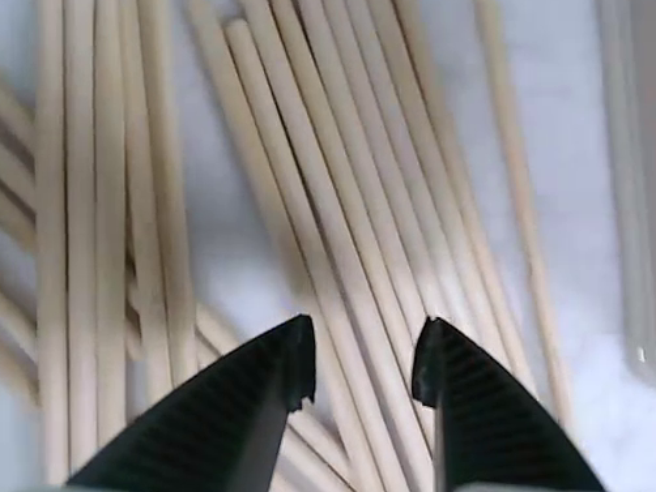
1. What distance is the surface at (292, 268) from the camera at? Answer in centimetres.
14.8cm.
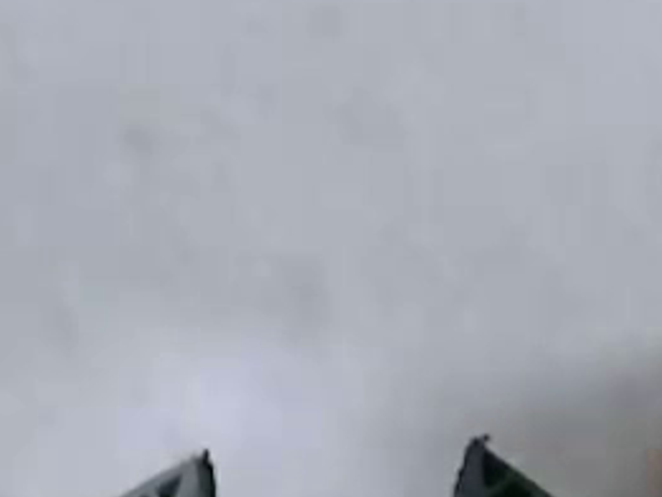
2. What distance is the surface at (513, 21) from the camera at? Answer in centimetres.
16.5cm.
